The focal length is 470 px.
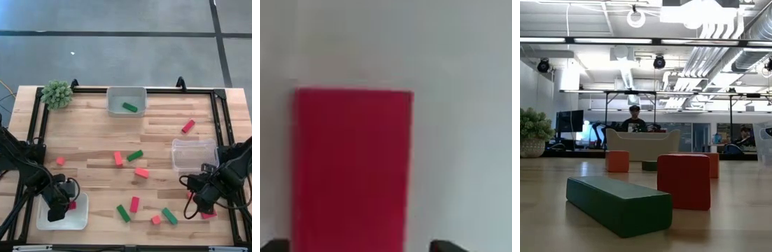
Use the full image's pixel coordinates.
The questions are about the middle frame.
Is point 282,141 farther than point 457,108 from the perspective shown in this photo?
No

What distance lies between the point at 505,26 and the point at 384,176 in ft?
0.225

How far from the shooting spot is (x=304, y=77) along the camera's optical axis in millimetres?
133

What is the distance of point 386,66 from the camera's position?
14.3 centimetres

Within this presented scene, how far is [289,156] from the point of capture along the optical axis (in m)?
0.133

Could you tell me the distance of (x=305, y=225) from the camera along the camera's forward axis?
11.3 centimetres

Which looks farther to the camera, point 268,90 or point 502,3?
point 502,3

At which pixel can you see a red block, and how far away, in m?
[350, 243], 0.118 m

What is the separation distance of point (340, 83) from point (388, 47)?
1.8cm

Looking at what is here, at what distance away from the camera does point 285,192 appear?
13.3 centimetres

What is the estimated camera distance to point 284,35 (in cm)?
13.0

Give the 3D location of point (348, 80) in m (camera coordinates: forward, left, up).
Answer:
(0.138, 0.011, 0.013)

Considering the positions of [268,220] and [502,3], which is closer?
[268,220]

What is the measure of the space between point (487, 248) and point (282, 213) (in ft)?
0.238

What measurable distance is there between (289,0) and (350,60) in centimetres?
2.4

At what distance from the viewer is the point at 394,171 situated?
0.409ft

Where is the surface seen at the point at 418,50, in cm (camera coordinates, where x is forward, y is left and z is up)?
(14.7, -0.9, 2.2)

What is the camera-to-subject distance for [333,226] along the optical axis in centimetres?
11.6
